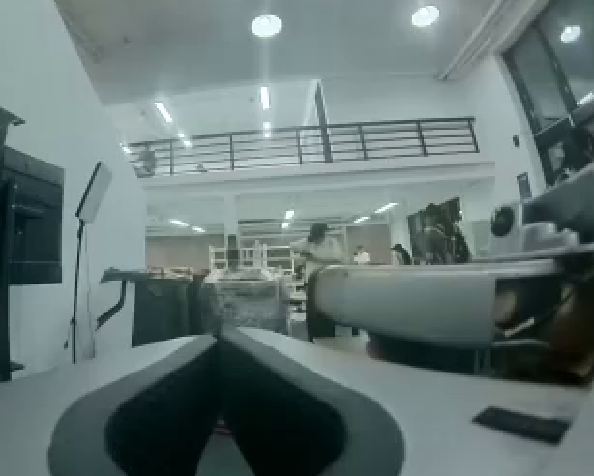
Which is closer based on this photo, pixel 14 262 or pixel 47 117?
pixel 14 262

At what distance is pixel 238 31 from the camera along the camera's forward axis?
15.712 feet

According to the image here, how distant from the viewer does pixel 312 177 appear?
5227mm

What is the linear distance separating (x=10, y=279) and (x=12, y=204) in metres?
0.348

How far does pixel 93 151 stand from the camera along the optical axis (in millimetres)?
2017

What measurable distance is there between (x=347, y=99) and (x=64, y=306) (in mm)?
5976

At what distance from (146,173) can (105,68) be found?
271.2 cm

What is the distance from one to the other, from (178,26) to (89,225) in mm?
4719

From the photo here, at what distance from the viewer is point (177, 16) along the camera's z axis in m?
4.109

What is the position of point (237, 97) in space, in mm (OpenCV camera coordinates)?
(-1278, -3251, 6172)

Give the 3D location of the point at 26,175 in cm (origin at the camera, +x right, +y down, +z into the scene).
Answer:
(-130.6, -27.4, 100.6)

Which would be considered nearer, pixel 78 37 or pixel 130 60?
pixel 78 37

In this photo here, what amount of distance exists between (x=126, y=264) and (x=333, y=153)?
428.8 cm

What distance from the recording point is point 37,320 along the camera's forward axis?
1.223 meters

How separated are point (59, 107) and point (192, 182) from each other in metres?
3.569

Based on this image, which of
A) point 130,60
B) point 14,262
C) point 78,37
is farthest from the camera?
point 130,60

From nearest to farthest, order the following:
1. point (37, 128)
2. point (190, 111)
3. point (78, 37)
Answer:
1. point (37, 128)
2. point (78, 37)
3. point (190, 111)

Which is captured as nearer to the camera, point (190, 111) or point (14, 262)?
point (14, 262)

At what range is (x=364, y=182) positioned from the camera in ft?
17.489

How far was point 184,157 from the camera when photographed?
5.325 metres

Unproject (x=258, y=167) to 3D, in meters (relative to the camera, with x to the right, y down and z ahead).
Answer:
(-0.662, -1.260, 5.105)

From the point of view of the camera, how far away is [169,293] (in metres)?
1.968

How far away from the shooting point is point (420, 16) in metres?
4.177
